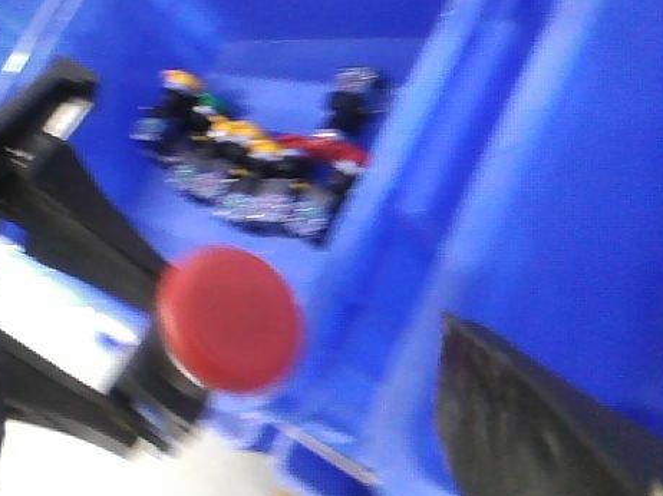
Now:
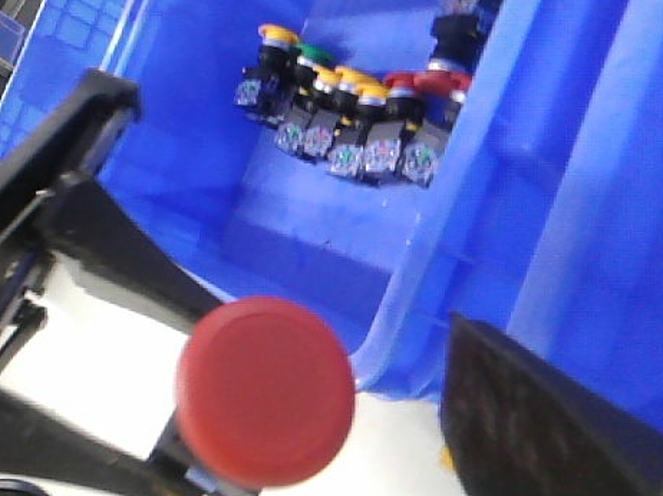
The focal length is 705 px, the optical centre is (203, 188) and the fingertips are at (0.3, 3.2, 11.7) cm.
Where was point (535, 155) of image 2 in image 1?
[422, 220]
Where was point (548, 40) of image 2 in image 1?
[442, 122]
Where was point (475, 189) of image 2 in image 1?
[370, 242]
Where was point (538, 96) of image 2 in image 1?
[428, 170]
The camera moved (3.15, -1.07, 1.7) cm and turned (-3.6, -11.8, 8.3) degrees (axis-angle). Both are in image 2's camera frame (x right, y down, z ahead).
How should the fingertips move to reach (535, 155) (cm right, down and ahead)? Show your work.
In image 1: (422, 220)
Lens distortion: small
Corrected for the turn = (422, 220) rotated by (3.6, 11.8, -8.3) degrees = (594, 130)
Shift in x = 594 − 535 = 59 px
Pixels from centre = 594 − 203 = 391 px
Depth = (focal length × move right − pixels from centre × move ahead) ÷ shift = (705 × 3.15 − 391 × 1.7) ÷ 59 = (2220.75 − 664.7) ÷ 59 = 1556.05 ÷ 59 = 26.4 cm
Right of the camera = (x − centre x) × depth ÷ focal length = (535 − 203) × 26.4 ÷ 705 = 12.4 cm
Down from the camera = (y − centre y) × depth ÷ focal length = (155 − 188) × 26.4 ÷ 705 = -1.2 cm
From the fingertips = (right, down, depth) − fingertips = (12.4, -1.2, 26.4) − (0.3, 3.2, 11.7) = (12.1, -4.4, 14.7) cm
Is that point where the fingertips would close? no
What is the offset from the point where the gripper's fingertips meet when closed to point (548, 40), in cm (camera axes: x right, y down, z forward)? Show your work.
In image 1: (442, 122)
Lens distortion: small
Corrected for the turn = (442, 122) rotated by (3.6, 11.8, -8.3) degrees = (604, 19)
Shift in x = 604 − 548 = 56 px
Pixels from centre = 604 − 203 = 401 px
Depth = (focal length × move right − pixels from centre × move ahead) ÷ shift = (705 × 3.15 − 401 × 1.7) ÷ 56 = (2220.75 − 681.7) ÷ 56 = 1539.05 ÷ 56 = 27.5 cm
Right of the camera ≈ 13.3 cm
Down from the camera ≈ -5.7 cm
From the fingertips = (right, down, depth) − fingertips = (13.3, -5.7, 27.5) − (0.3, 3.2, 11.7) = (13.0, -8.9, 15.8) cm
Is that point where the fingertips would close? no
